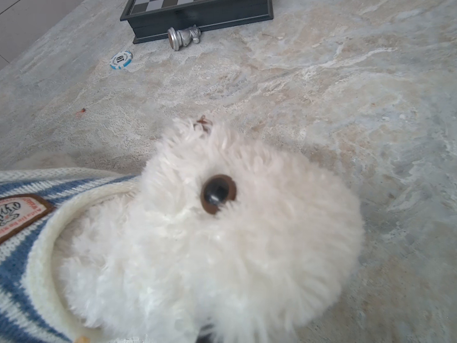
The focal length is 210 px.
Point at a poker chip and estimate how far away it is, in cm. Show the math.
Position in the image: (121, 60)
Opposite edges: (112, 67), (130, 52)
Size in the image = √((130 - 112)² + (67 - 52)²) = 23 px
Real size ≈ 3.9 cm
Depth = focal length × real size / size in the image = 210 × 3.9 / 23 = 35.6 cm
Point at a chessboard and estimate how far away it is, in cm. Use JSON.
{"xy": [213, 1], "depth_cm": 31.5}
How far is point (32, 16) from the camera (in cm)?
48.5
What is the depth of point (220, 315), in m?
0.068
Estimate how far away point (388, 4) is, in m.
0.300
